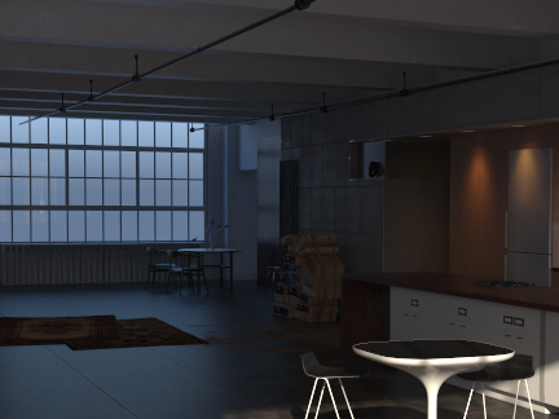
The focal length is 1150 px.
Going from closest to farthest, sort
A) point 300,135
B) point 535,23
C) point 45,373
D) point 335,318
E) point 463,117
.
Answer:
1. point 535,23
2. point 45,373
3. point 463,117
4. point 335,318
5. point 300,135

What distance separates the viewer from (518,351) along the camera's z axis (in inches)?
386

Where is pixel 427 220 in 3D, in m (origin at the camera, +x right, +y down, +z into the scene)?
(2.16, 0.16, 16.61)

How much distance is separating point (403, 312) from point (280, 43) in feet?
11.4

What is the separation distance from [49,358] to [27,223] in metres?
12.6

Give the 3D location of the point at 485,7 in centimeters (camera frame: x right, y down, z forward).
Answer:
(196, -193, 1088)

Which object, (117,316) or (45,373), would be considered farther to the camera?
(117,316)

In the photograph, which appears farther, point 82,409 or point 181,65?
point 181,65

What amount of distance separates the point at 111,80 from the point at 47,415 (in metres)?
9.48

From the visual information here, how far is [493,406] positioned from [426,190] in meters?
7.04

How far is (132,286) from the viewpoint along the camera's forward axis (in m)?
24.5

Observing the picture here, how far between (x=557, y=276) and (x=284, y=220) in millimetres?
7928

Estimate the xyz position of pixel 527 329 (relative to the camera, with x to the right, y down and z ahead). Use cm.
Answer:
(213, 103, 966)

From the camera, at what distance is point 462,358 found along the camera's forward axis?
20.1 ft

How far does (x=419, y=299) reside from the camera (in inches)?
458

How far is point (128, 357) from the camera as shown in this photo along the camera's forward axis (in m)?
13.3

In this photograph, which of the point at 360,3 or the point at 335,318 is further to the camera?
the point at 335,318

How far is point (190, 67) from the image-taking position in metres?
15.9

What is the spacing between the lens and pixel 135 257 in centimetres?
2582

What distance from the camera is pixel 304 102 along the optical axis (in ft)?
64.2

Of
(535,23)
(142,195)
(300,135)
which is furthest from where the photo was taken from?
(142,195)

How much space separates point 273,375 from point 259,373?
0.78 feet

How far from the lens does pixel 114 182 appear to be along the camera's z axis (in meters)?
26.0
